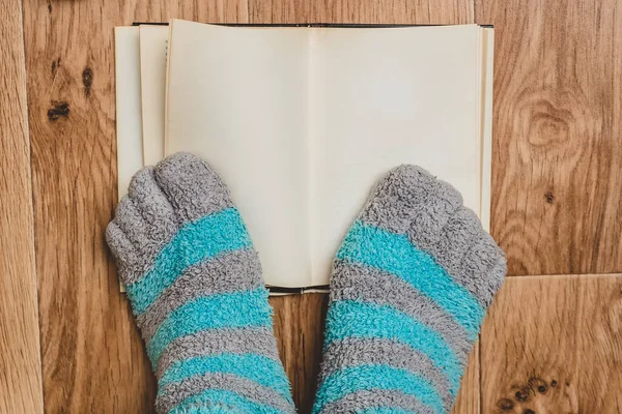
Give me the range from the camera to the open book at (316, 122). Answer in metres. 0.704 m
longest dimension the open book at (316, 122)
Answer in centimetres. 27.0 cm
